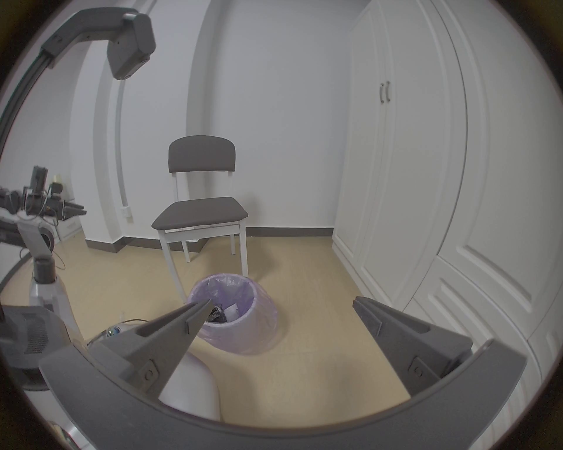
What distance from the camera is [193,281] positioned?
785 mm

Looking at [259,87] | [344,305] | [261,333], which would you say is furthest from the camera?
[259,87]

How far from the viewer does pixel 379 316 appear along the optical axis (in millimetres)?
65

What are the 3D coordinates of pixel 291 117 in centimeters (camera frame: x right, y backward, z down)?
(7.7, -100.8, -82.4)

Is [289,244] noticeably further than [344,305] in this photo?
Yes

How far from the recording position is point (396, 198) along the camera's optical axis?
53.4 centimetres

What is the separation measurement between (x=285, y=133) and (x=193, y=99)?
2.320 feet

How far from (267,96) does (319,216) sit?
3.536 ft

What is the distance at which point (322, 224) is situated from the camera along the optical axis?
1.39 metres

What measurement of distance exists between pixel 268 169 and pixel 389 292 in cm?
111.7

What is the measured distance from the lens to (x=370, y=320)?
0.238 feet

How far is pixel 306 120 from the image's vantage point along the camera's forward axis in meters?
1.02

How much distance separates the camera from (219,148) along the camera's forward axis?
78.0cm

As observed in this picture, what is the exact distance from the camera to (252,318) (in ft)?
1.28

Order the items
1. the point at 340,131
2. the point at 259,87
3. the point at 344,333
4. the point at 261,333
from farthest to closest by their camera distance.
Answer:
the point at 340,131 > the point at 259,87 > the point at 344,333 > the point at 261,333

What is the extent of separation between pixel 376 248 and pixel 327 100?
1.14 m

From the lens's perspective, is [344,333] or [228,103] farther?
[228,103]

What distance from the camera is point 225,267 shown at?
93.8 cm

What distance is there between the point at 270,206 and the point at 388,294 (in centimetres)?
103.8

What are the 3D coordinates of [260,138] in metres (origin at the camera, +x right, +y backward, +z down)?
(-0.158, -1.061, -0.663)

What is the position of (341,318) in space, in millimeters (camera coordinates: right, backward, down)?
(285, -624, 445)

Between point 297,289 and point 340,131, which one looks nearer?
point 297,289

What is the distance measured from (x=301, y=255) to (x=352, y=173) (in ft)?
2.22
